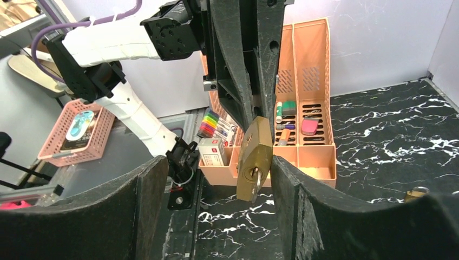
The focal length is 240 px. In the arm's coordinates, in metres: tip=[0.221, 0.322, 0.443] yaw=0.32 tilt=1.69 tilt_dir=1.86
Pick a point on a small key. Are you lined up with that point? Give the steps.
Small key: pixel (259, 177)
Going straight down, the gripper lands: below the picture
Offset right in the picture ≈ 0.023 m
Offset up in the picture ≈ -0.010 m (measured in the arm's xy plane; from this camera angle, the point appears above the landing spot)
Picture right, in the arm's axes = (cos(yaw), sin(yaw)) = (cos(0.32), sin(0.32)) = (0.949, 0.315)
Picture up, in the arm's axes = (-sin(yaw), cos(yaw)) = (-0.315, 0.949)
Move = offset right × picture right + offset up × picture up = 0.023 × (0.949, 0.315) + (-0.010) × (-0.315, 0.949) = (0.025, -0.002) m
Goal = tip + move = (0.221, 0.322) + (0.025, -0.002) = (0.246, 0.320) m
Length of the move = √(0.025² + (-0.002)²) = 0.025 m
Lined up (within 0.02 m)? 0.025 ≥ 0.02, so no
